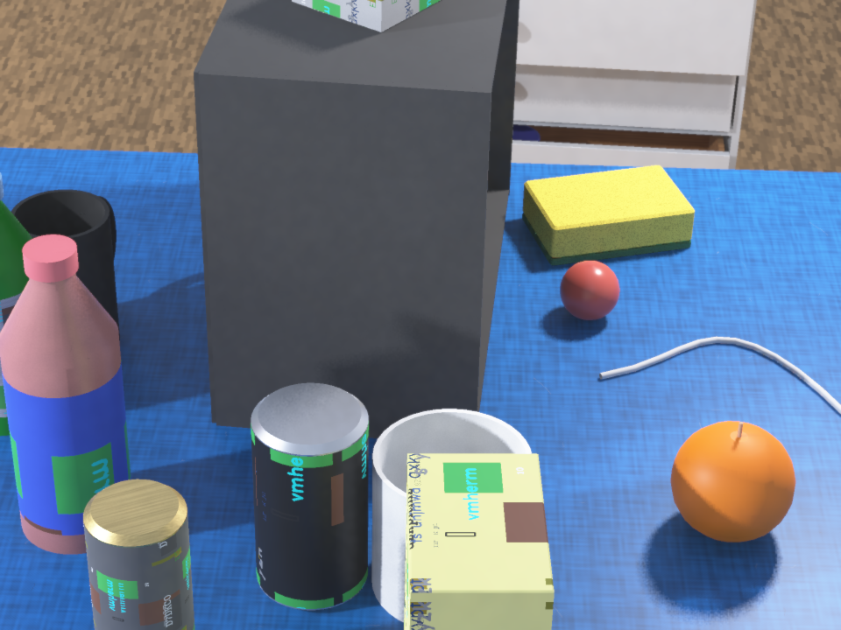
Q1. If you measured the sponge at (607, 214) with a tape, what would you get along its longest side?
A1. Estimated 0.13 metres.

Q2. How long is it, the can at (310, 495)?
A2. I make the can at (310, 495) about 0.13 metres.

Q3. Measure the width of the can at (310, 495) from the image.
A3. Something like 0.06 metres.

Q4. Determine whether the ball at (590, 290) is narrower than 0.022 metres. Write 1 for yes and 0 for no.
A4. 0

